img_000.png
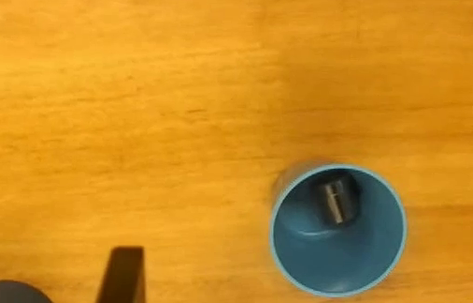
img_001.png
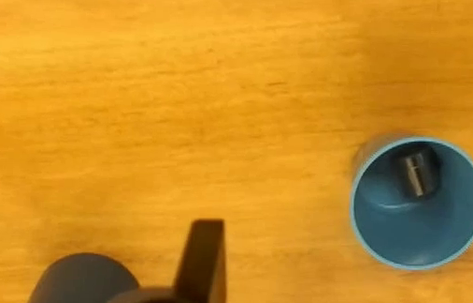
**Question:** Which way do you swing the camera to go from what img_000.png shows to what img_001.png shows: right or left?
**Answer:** left

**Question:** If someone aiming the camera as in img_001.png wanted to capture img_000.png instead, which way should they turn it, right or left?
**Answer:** right

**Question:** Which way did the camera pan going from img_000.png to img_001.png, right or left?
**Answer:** left

